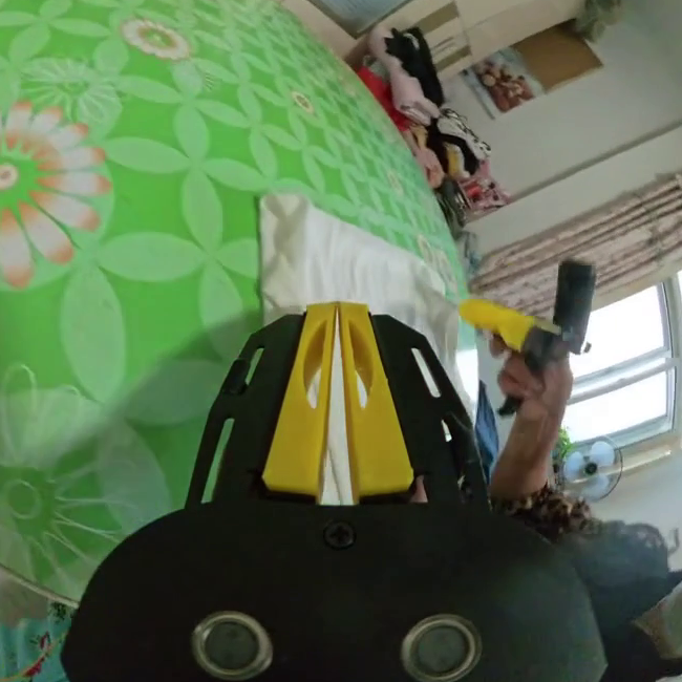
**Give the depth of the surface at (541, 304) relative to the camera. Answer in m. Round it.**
1.77

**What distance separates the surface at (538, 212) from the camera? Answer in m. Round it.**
1.65

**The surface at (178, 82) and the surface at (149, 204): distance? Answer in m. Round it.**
0.15

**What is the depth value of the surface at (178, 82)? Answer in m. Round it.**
0.17

